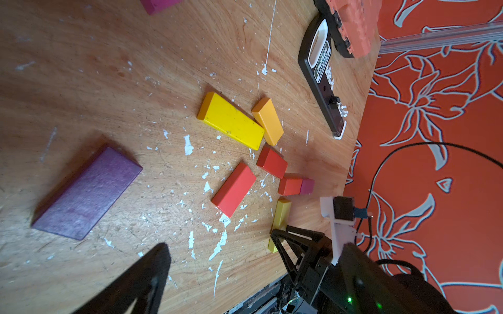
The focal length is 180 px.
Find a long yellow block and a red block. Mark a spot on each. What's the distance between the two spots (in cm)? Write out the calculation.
Long yellow block: pixel (219, 113), depth ≈ 18.3 cm
Red block: pixel (234, 189), depth ≈ 22.0 cm
Gap across the image ≈ 8.1 cm
Depth gap = 22.0 - 18.3 = 3.7 cm
Distance = sqrt(gap across the image^2 + depth gap^2) = sqrt(8.1^2 + 3.7^2) = 8.9 cm
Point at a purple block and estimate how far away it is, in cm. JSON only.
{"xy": [72, 215], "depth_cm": 11.6}
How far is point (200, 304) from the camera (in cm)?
23.3
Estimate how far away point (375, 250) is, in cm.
62.5
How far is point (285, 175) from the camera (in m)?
0.330
